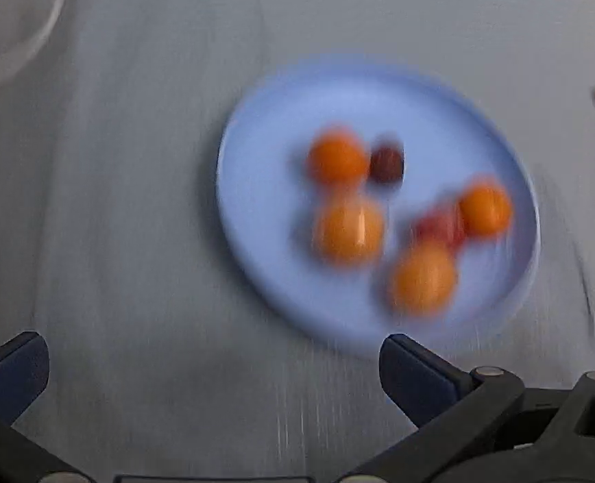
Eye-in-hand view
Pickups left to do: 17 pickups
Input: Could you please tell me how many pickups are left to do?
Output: 17 pickups
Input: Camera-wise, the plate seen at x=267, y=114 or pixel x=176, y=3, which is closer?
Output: plate seen at x=267, y=114
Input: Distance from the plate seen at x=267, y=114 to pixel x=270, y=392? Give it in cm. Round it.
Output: 17
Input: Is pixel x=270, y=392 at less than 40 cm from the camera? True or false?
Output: true
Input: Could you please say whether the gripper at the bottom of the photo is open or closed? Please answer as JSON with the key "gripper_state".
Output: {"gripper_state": "open"}
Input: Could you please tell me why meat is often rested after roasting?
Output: Resting lets the juices settle back through the meat, so it stays moist when carved.
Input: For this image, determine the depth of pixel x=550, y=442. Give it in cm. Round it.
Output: 7
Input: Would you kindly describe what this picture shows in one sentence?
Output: A slightly blurry view past a dark gripper shows a light blue plate holding several round orange and reddish items on a grey surface.
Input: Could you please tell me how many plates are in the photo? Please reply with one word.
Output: One
